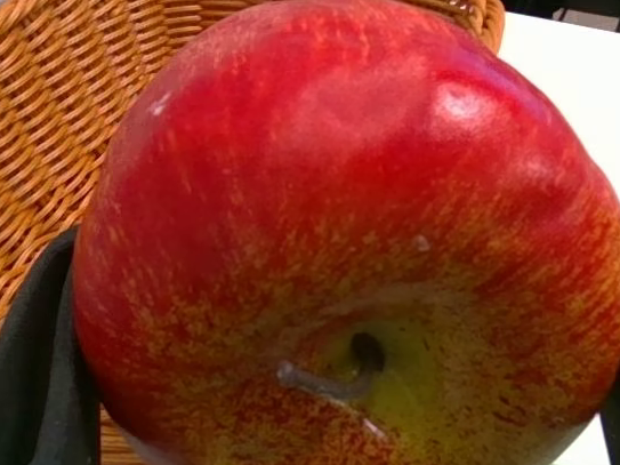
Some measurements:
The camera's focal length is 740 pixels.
Q1. What's the depth of the point at column 603, row 80 in this frame? Tell me briefly.
A1. 0.478 m.

Q2. What's the camera's distance to the point at column 38, row 233? Answer in a sentence.
A2. Its depth is about 0.311 m.

Q3. I'm wondering how far the point at column 603, row 80 is from the point at column 61, row 96. Tell me briefly.
A3. Roughly 0.335 m in a straight line.

